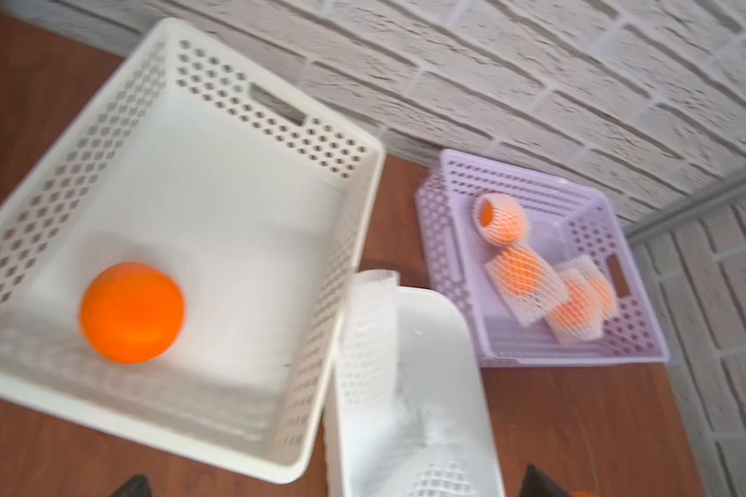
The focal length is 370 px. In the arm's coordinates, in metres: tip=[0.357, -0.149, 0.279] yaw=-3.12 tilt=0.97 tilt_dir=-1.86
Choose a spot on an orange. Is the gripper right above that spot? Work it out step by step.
Orange: pixel (131, 315)
Where the gripper would land: (225, 470)
Error right in the image ≈ -0.079 m
Error up in the image ≈ 0.101 m
Image right, in the arm's axes = (cos(yaw), sin(yaw)) = (cos(-3.12), sin(-3.12)) = (-1.000, -0.022)
Image up, in the arm's axes = (-sin(yaw), cos(yaw)) = (0.022, -1.000)
Move = error right × image right + error up × image up = -0.079 × (-1.000, -0.022) + 0.101 × (0.022, -1.000) = (0.081, -0.099) m
Target = tip + move = (0.357, -0.149) + (0.081, -0.099) = (0.438, -0.248) m
Length of the move = √(0.081² + (-0.099)²) = 0.128 m
Lined up (within 0.02 m)? 0.128 ≥ 0.02, so no
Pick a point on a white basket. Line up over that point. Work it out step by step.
White basket: pixel (186, 181)
Where the gripper would land: (225, 470)
Error right in the image ≈ -0.062 m
Error up in the image ≈ 0.260 m
Image right, in the arm's axes = (cos(yaw), sin(yaw)) = (cos(-3.12), sin(-3.12)) = (-1.000, -0.022)
Image up, in the arm's axes = (-sin(yaw), cos(yaw)) = (0.022, -1.000)
Move = error right × image right + error up × image up = -0.062 × (-1.000, -0.022) + 0.260 × (0.022, -1.000) = (0.068, -0.259) m
Target = tip + move = (0.357, -0.149) + (0.068, -0.259) = (0.425, -0.408) m
Length of the move = √(0.068² + (-0.259)²) = 0.268 m
Lined up before the move (within 0.02 m)? 0.268 ≥ 0.02, so no
